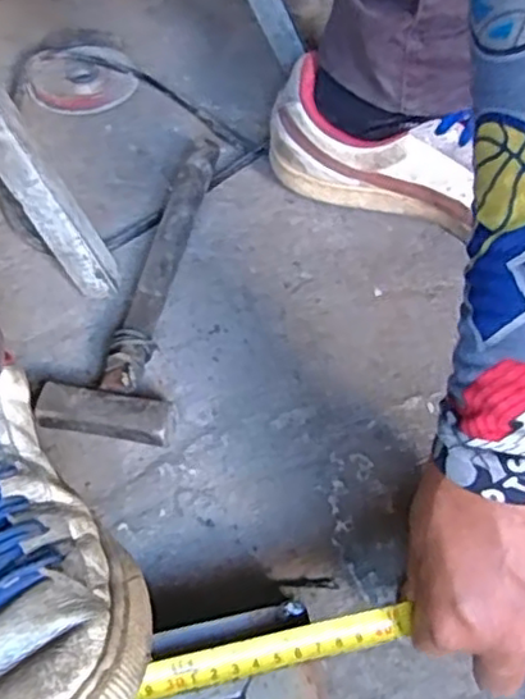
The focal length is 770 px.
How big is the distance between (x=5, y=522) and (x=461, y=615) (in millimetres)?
190

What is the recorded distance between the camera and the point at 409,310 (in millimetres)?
527

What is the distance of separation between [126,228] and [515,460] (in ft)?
1.277

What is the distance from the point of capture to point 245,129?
0.647 metres

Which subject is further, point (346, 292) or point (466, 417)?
point (346, 292)

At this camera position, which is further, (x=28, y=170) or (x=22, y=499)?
(x=28, y=170)

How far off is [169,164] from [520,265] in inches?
17.27

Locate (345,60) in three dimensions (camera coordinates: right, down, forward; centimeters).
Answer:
(5.5, -18.7, 50.3)

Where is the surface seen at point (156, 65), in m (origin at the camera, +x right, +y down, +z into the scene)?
(-0.093, -0.254, 0.707)

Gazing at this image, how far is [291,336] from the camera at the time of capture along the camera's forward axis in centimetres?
51.8

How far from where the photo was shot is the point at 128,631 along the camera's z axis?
0.297 metres

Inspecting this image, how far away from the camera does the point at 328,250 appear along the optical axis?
1.865 feet

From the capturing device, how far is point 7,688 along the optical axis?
27.3cm

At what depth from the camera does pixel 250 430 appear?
1.562 ft

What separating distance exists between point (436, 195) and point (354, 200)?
2.56 inches

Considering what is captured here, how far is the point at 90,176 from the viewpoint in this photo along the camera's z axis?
2.042 ft

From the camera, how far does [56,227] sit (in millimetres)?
516

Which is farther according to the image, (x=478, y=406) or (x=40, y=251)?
(x=40, y=251)

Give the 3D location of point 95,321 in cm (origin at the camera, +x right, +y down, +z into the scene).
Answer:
(-11.3, -1.8, 53.7)

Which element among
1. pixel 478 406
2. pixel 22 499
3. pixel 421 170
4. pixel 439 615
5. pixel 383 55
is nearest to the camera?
pixel 478 406

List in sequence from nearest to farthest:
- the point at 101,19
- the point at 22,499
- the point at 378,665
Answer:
the point at 22,499 < the point at 378,665 < the point at 101,19

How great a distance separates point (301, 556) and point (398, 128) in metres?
0.280

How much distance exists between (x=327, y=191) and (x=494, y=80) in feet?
1.146
